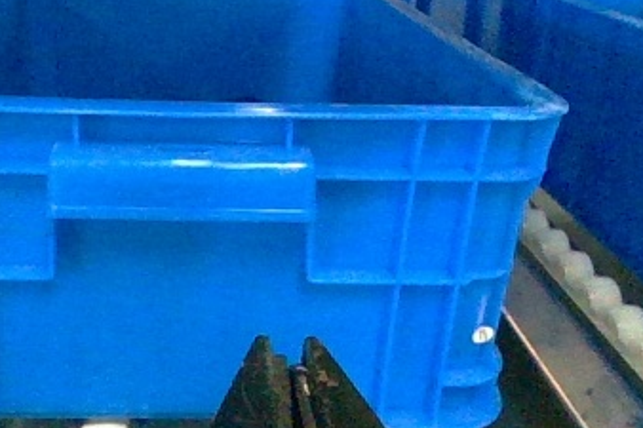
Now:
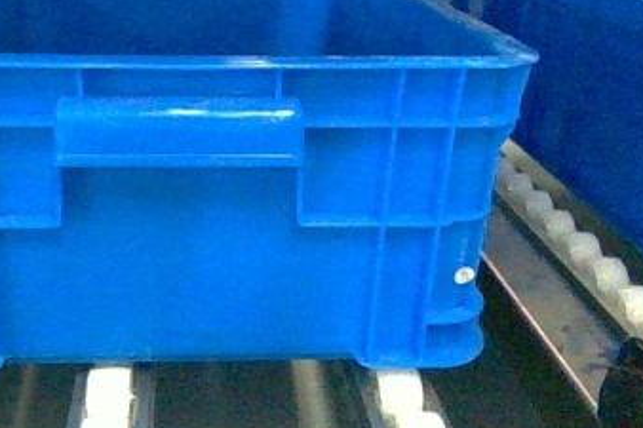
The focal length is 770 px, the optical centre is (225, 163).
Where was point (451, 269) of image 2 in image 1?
[470, 328]
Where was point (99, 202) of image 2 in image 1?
[95, 254]
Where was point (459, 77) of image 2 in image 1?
[483, 128]
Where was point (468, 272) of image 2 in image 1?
[487, 331]
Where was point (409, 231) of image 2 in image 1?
[426, 289]
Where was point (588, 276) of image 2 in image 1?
[609, 326]
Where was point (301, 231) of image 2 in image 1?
[310, 287]
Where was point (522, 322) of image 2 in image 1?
[542, 382]
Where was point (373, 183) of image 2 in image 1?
[388, 238]
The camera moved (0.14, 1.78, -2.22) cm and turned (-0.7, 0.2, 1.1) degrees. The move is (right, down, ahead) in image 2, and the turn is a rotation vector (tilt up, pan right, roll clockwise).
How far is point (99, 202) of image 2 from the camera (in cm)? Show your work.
In image 1: (95, 254)
Lens distortion: small
With the camera's turn undone = (95, 254) rotated by (0.7, -0.2, -1.1) degrees = (94, 247)
Shift in y = 247 - 202 = 45 px
Pixels from centre = 247 - 163 = 84 px
Depth = (focal length × move down - pixels from centre × move ahead) / shift = (770 × 1.78 - 84 × (-2.22)) / 45 = (1370.6 - (-186.48)) / 45 = 1557.08 / 45 = 34.6 cm
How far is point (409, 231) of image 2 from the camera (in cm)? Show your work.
In image 1: (426, 289)
Lens distortion: small
With the camera's turn undone = (426, 289) rotated by (0.7, -0.2, -1.1) degrees = (425, 275)
Shift in y = 275 - 231 = 44 px
Pixels from centre = 275 - 163 = 112 px
Depth = (focal length × move down - pixels from centre × move ahead) / shift = (770 × 1.78 - 112 × (-2.22)) / 44 = (1370.6 - (-248.64)) / 44 = 1619.24 / 44 = 36.8 cm
